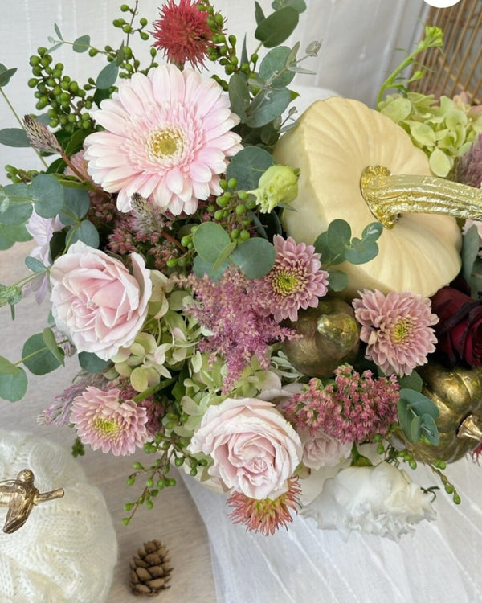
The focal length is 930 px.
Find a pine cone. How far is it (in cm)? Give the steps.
Location: (150, 569)
Endpoints: (145, 594), (157, 540)
Size in the image = sqrt((157 - 145)**2 + (594 - 540)**2) = 55 px
True size ~ 4.3 cm
Distance = focal length * true size / size in the image = 930 * 4.3 / 55 = 72.7 cm
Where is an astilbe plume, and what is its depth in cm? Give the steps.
Location: (233, 322)
Endpoints: (206, 275), (263, 367)
Size in the image = sqrt((263 - 206)**2 + (367 - 275)**2) = 108 px
True size ~ 6.4 cm
Distance = focal length * true size / size in the image = 930 * 6.4 / 108 = 55.1 cm
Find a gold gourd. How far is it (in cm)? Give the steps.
Location: (324, 338)
Endpoints: (299, 370), (349, 305)
Size in the image = sqrt((349 - 299)**2 + (370 - 305)**2) = 82 px
True size ~ 5.0 cm
Distance = focal length * true size / size in the image = 930 * 5.0 / 82 = 56.7 cm
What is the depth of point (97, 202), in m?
0.615
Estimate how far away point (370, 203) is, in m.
0.635
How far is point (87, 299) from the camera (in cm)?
54.7
